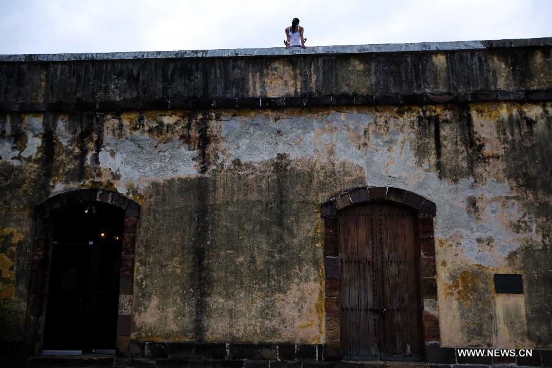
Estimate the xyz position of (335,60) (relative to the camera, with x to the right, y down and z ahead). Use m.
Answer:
(0.89, -1.86, 7.05)

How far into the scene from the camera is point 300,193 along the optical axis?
6.71 m

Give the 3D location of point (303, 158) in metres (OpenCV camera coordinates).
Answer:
(0.41, -0.37, 6.82)

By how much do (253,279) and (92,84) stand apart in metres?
3.90

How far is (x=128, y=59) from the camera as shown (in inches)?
287

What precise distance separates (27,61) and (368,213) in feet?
18.9

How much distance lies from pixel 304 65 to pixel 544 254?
169 inches

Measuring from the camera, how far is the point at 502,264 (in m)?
6.38

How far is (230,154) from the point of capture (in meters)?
6.92

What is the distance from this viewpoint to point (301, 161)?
6.81 metres

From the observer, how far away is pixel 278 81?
7055 millimetres

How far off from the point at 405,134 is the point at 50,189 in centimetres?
530

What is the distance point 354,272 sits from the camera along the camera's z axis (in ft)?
21.7

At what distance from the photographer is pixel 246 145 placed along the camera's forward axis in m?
6.93

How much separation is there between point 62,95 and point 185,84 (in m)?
1.94

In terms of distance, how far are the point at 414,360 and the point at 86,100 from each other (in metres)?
6.12

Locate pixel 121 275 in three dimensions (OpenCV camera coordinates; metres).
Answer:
(-2.20, 1.30, 6.67)

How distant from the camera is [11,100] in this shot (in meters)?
7.31
